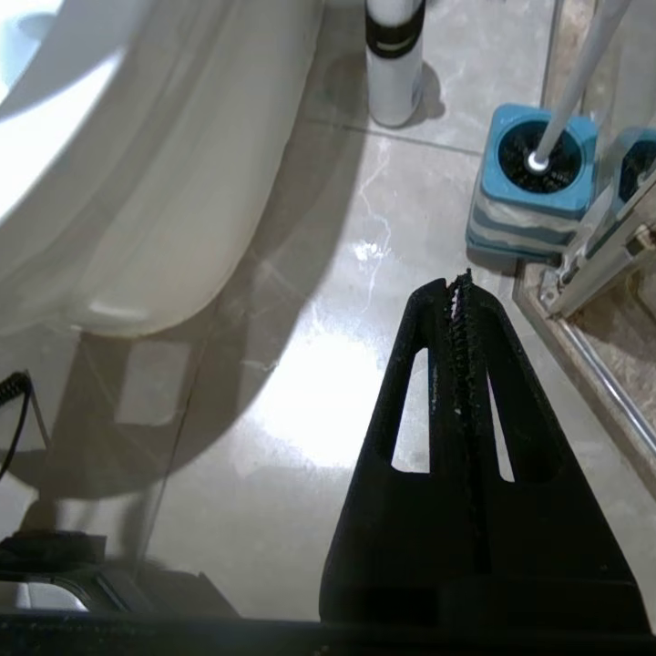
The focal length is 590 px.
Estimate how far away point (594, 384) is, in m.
0.601
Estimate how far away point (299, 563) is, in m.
0.597
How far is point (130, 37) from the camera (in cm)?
29.8
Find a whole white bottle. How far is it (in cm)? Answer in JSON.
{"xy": [384, 98], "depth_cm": 66.4}
